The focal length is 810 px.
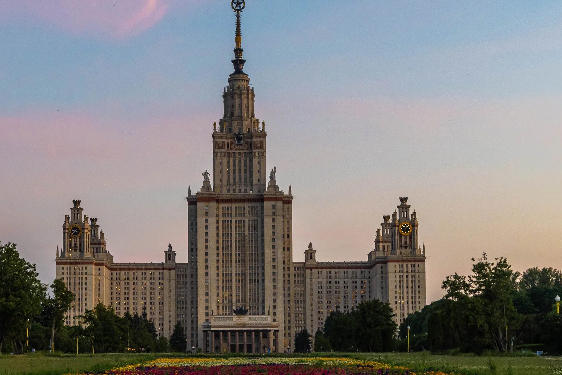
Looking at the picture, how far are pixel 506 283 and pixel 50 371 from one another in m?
40.3

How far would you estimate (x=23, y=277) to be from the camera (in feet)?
191

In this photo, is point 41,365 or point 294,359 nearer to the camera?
point 41,365

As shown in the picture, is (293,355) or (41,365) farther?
(293,355)

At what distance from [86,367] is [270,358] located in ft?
69.2

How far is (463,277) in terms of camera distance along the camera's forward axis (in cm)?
5940

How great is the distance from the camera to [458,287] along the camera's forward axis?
58.2 meters

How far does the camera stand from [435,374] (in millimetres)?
24205

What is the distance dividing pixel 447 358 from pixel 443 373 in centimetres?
1712

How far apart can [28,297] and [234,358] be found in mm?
16995

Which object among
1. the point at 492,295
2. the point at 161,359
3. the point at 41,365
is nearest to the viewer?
the point at 41,365

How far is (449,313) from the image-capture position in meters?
57.5

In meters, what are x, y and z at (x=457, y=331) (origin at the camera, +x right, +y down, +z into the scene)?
(12.25, 10.02, 57.22)

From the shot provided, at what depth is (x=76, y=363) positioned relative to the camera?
33.6 meters

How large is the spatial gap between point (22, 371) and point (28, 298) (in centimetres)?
3374

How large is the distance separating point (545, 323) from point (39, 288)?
39.4 metres

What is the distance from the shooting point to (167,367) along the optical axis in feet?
99.2

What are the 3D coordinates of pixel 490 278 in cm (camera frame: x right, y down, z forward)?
(1480, 646, 5853)

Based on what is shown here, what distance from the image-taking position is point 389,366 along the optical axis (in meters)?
30.7

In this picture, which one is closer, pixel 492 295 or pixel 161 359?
pixel 161 359

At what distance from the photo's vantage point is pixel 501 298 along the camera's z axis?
57213 millimetres

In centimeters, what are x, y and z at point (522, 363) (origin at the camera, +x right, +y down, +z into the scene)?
(976, 713, 3349)

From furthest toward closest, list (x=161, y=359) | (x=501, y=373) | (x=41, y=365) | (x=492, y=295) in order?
(x=492, y=295), (x=161, y=359), (x=41, y=365), (x=501, y=373)
